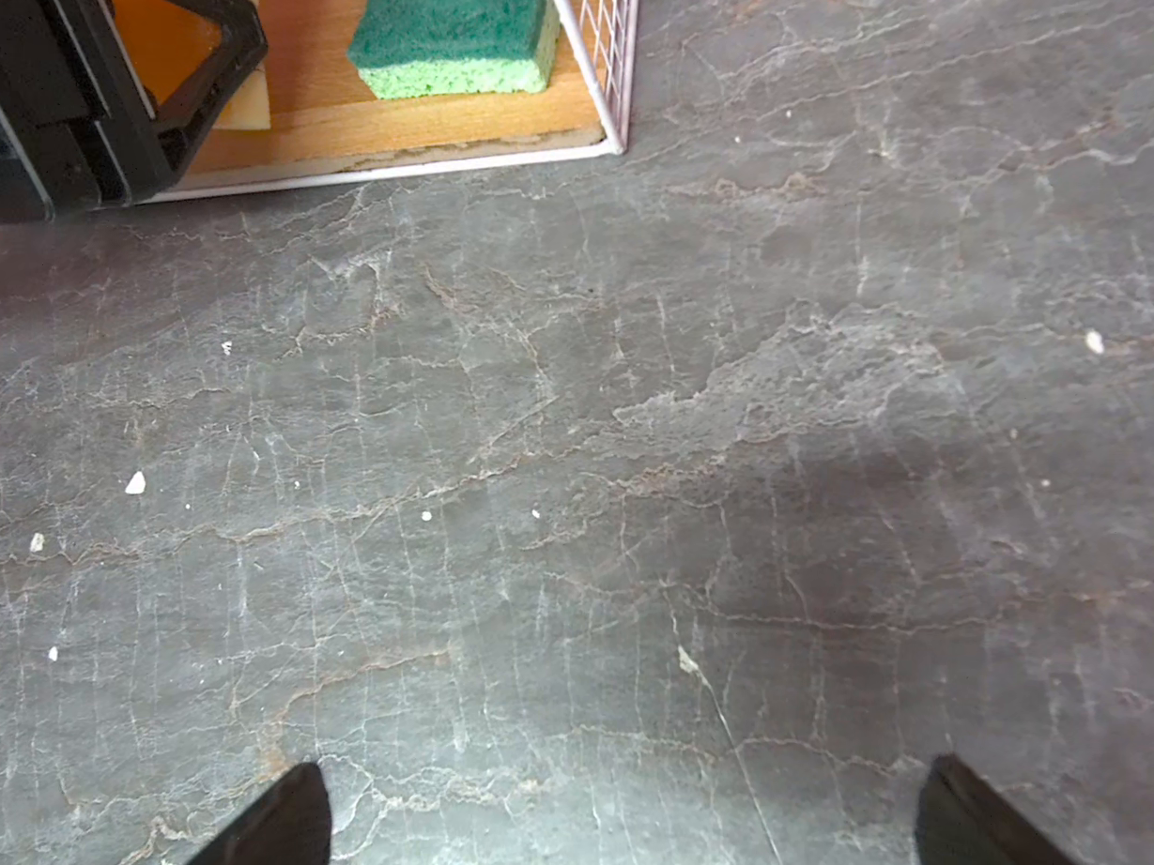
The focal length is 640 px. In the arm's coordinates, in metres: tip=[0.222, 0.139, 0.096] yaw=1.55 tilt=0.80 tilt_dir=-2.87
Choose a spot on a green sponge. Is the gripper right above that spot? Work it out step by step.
Green sponge: pixel (460, 18)
Going straight down, the gripper lands at: (698, 728)
Error right in the picture ≈ -0.064 m
Error up in the picture ≈ 0.208 m
Picture right, in the arm's axes = (cos(yaw), sin(yaw)) = (cos(1.55), sin(1.55)) = (0.021, 1.000)
Picture up, in the arm's axes = (-sin(yaw), cos(yaw)) = (-1.000, 0.021)
Move = error right * picture right + error up * picture up = -0.064 * (0.021, 1.000) + 0.208 * (-1.000, 0.021) = (-0.209, -0.060) m
New position = tip + move = (0.222, 0.139) + (-0.209, -0.060) = (0.013, 0.079) m
Length of the move = sqrt((-0.209)^2 + (-0.060)^2) = 0.217 m
Lined up (within 0.02 m)? 0.217 >= 0.02, so no
